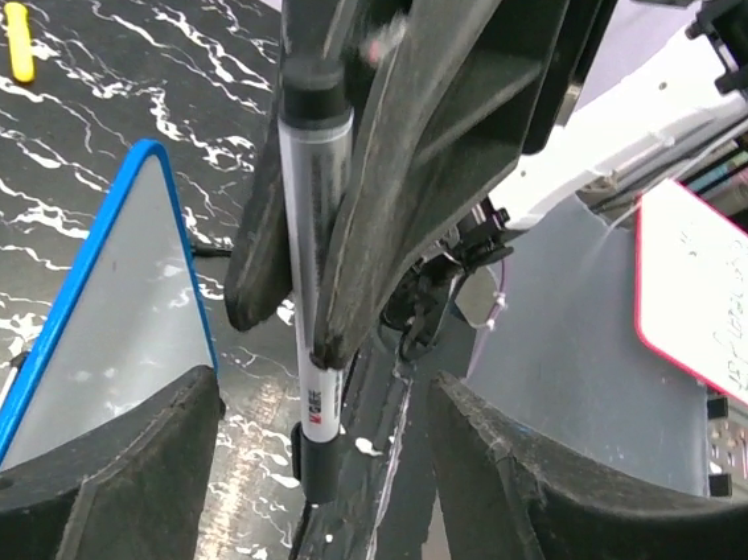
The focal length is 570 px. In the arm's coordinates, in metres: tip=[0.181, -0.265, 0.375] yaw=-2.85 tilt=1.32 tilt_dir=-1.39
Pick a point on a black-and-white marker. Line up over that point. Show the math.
Black-and-white marker: at (317, 221)
Going straight down, the gripper lands at: (132, 497)
Error right in the image ≈ -0.026 m (measured in the arm's xy plane; from this camera angle, the point appears right of the landing spot)
Error up in the image ≈ 0.006 m
Image right, in the arm's axes = (cos(yaw), sin(yaw)) = (cos(-2.85), sin(-2.85)) = (-0.958, -0.287)
Image up, in the arm's axes = (-sin(yaw), cos(yaw)) = (0.287, -0.958)
Move = error right × image right + error up × image up = -0.026 × (-0.958, -0.287) + 0.006 × (0.287, -0.958) = (0.027, 0.002) m
Target = tip + move = (0.181, -0.265) + (0.027, 0.002) = (0.208, -0.263) m
Distance to move = √(0.027² + 0.002²) = 0.027 m
Lined up already (within 0.02 m)? 0.027 ≥ 0.02, so no
